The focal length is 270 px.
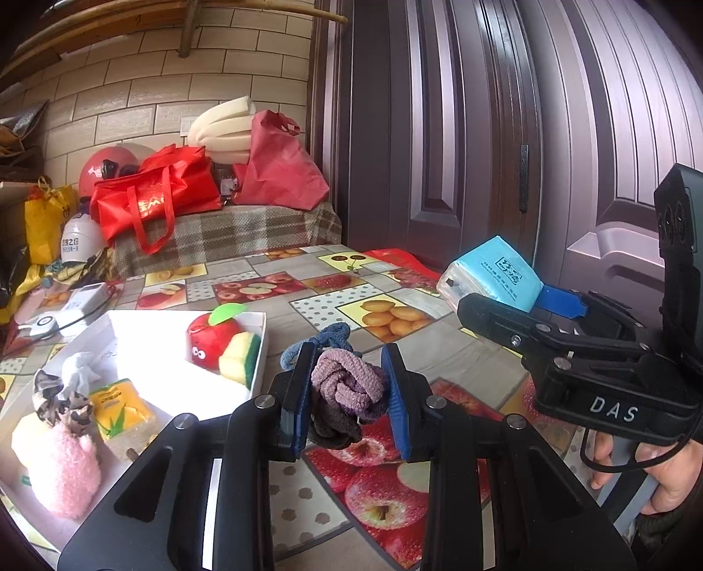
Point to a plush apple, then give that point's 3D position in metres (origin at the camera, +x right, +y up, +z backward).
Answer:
[213, 336], at (-0.135, -0.049, -0.246)

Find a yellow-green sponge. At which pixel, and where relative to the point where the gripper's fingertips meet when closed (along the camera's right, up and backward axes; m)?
[239, 358], offset (-0.093, -0.026, -0.086)

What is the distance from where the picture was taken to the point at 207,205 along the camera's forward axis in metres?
0.707

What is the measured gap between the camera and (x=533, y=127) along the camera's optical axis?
382mm

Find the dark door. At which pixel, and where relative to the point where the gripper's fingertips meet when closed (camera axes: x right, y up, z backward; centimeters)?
[462, 131], offset (34.3, 50.3, -53.0)

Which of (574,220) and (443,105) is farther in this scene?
(443,105)

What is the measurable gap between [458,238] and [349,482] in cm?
75.4

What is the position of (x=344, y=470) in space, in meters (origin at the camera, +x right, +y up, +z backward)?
(-0.002, -0.130, -0.162)

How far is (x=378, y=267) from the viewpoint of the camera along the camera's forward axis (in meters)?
0.608

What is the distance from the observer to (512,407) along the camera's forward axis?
0.684 feet

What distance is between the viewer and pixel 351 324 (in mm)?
378

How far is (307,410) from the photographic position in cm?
8.3

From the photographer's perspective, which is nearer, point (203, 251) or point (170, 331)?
point (170, 331)

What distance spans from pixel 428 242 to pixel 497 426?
2.798 ft

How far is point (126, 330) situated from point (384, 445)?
0.342 m

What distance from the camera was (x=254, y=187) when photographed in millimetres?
753

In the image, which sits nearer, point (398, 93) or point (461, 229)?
point (461, 229)

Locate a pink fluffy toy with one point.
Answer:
(66, 470)

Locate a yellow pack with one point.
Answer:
(120, 410)

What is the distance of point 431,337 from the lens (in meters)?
0.342

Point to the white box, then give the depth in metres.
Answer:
[145,333], 0.273 metres

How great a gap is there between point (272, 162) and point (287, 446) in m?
0.829

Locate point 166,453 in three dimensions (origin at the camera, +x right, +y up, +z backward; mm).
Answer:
(-49, -45, -51)
